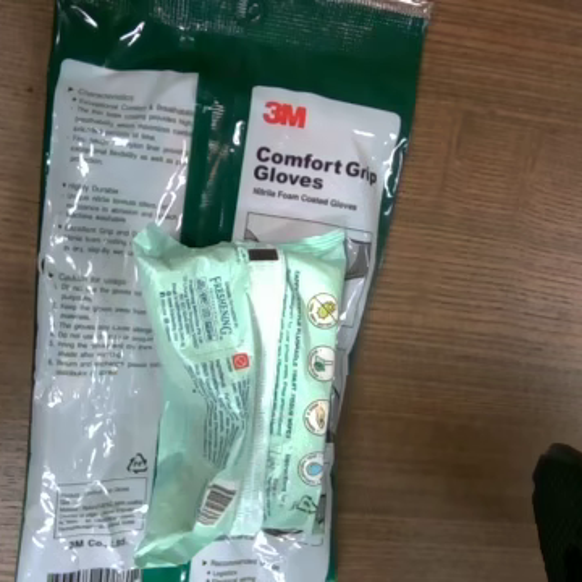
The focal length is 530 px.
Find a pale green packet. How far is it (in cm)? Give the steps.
Pixel: (240, 296)
Opposite edges: (240, 242), (241, 533)
Span in the image = √((241 − 240)² + (533 − 242)²) = 291 px
True span ≈ 10.8 cm
Distance = focal length × true span ÷ span in the image = 530 × 10.8 ÷ 291 = 19.7 cm
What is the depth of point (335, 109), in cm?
20.1
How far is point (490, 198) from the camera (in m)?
0.23
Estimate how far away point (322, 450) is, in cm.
18.6
